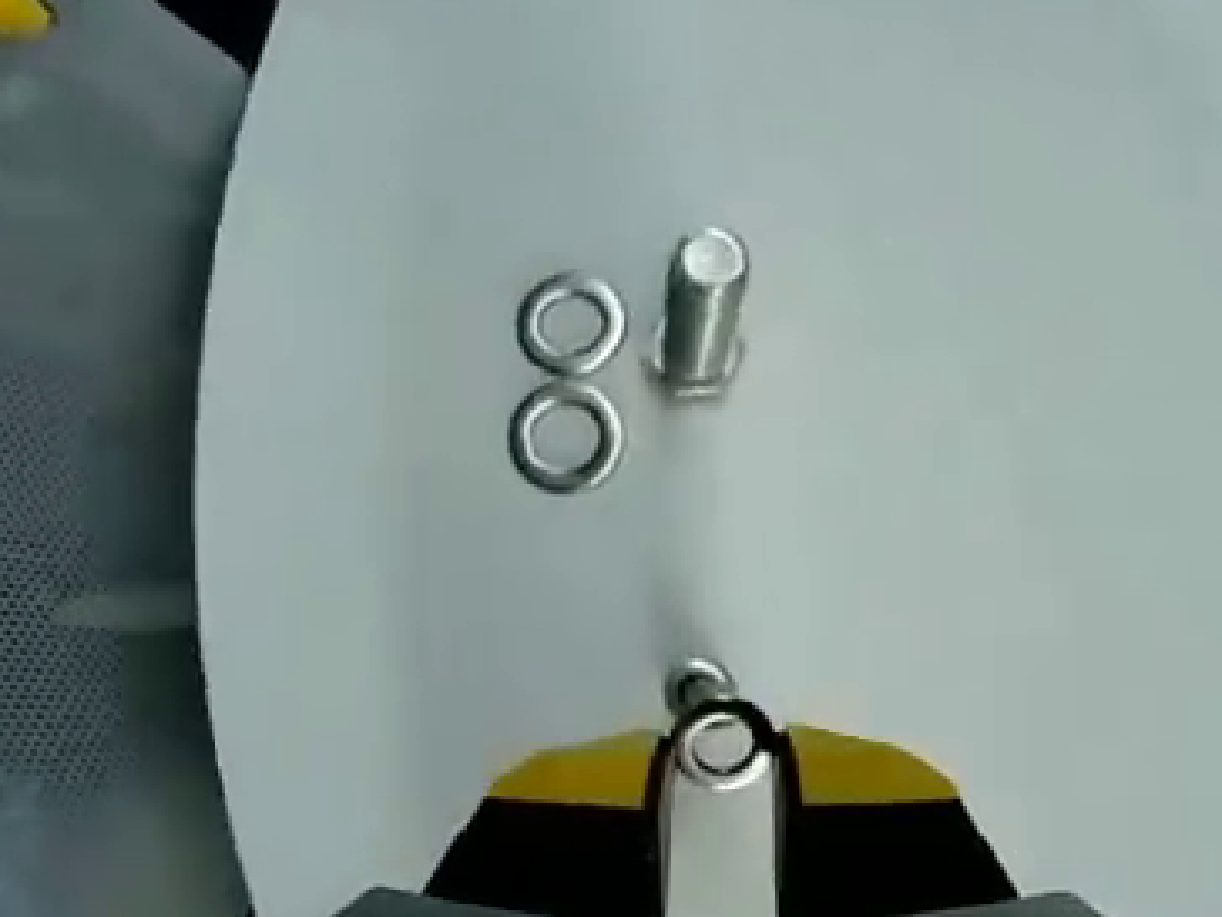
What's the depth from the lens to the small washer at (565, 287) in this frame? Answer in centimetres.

I'd estimate 23.5 cm.

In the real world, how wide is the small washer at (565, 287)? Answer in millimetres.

Maybe 36 mm.

